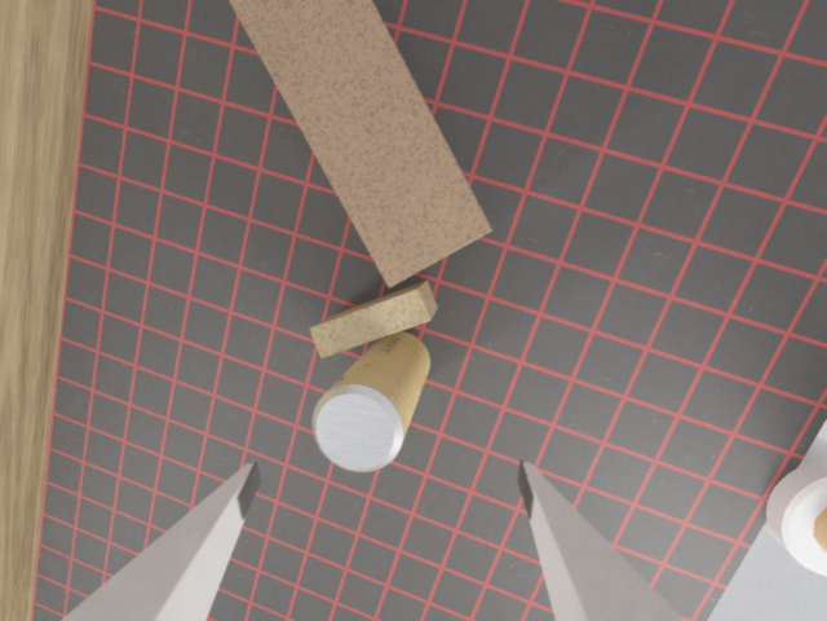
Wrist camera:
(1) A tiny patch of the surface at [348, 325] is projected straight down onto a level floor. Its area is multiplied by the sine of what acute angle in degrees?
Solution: approximately 90 degrees
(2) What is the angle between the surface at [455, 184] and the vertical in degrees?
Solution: approximately 90 degrees
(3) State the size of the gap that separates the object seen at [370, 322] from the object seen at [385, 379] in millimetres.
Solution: approximately 6 mm
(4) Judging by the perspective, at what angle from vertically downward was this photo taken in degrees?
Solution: approximately 14 degrees
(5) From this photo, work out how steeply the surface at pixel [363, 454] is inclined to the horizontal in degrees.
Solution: approximately 0 degrees
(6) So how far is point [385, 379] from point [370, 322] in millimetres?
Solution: approximately 67 mm
